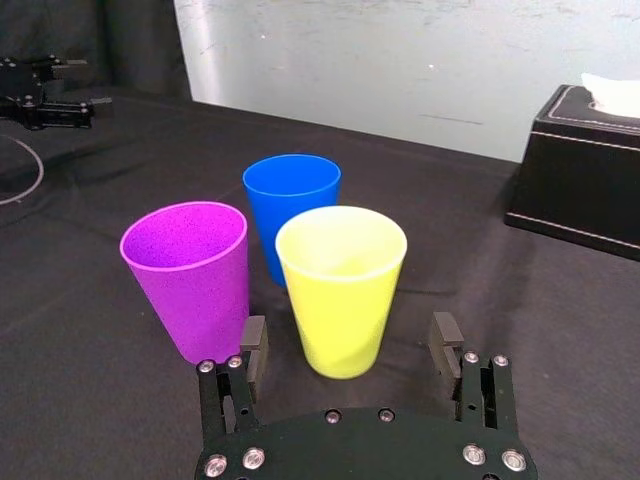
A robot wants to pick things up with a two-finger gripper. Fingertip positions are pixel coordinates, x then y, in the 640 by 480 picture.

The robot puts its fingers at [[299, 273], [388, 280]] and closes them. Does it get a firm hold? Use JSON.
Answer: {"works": false, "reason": "too_narrow"}

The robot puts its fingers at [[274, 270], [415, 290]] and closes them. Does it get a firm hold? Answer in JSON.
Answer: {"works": true}

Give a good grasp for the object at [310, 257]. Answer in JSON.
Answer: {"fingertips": [[261, 282], [422, 284]]}

